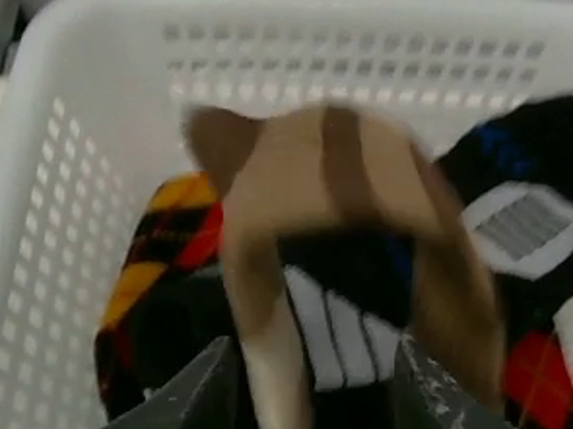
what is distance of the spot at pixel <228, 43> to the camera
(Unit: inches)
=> 12.9 in
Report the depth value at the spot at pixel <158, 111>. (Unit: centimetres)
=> 35.2 cm
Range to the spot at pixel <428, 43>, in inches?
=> 12.7 in
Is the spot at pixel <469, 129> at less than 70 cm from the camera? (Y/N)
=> Y
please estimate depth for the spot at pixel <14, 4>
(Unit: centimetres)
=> 47.5 cm
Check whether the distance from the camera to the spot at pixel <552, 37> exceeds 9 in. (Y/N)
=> Y
